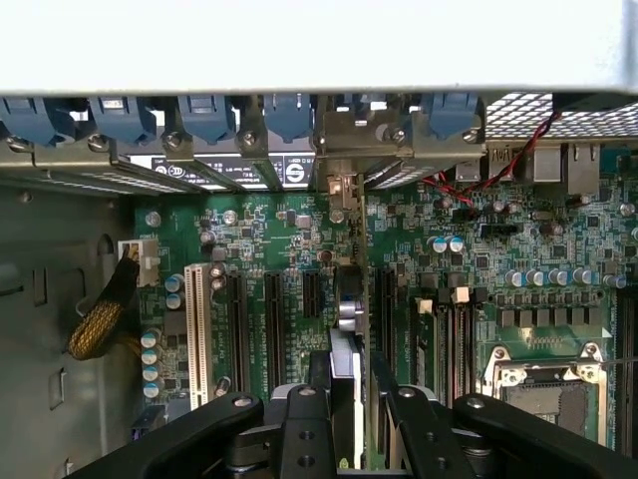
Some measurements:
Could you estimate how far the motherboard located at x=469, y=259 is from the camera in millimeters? About 222 mm from the camera.
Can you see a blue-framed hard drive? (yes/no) no
